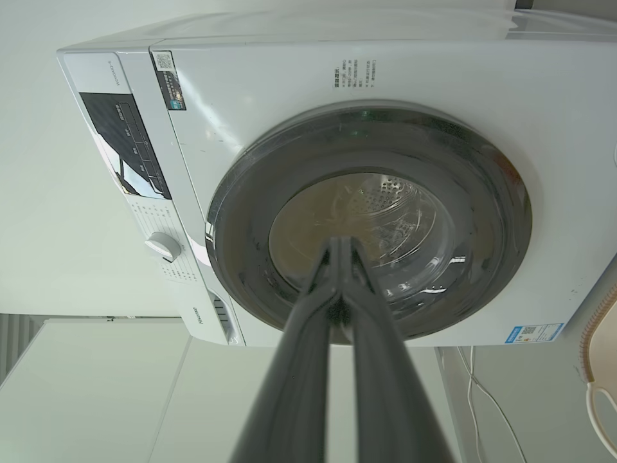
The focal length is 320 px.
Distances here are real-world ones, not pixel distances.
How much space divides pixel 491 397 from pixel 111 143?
1298mm

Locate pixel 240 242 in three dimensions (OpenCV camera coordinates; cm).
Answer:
(-10.3, 1.7, 49.5)

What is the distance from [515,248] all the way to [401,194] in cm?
19.1

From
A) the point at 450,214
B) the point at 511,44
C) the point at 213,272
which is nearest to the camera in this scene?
the point at 511,44

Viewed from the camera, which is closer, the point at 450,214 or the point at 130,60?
the point at 130,60

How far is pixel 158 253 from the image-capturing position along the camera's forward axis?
55.9 cm

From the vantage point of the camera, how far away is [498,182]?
0.388 metres

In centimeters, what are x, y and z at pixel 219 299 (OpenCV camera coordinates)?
(-17.5, 13.3, 64.3)

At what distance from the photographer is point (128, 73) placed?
392 millimetres

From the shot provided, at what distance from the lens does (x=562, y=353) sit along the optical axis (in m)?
0.690

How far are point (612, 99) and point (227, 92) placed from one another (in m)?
0.473

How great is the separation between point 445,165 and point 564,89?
165 millimetres

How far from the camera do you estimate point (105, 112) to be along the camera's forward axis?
44.0cm

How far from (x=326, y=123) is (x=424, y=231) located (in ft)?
1.006

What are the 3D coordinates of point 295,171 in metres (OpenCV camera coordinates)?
(-0.016, -0.076, 0.405)

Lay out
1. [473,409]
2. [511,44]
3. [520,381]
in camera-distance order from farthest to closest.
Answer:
[473,409]
[520,381]
[511,44]

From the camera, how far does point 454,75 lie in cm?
34.7

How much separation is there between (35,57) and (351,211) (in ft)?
3.560

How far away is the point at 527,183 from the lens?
0.427m

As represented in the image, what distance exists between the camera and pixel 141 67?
383 millimetres

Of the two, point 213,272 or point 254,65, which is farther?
point 213,272

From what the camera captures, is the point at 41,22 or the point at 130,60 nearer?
the point at 130,60

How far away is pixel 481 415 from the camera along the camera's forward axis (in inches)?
44.93
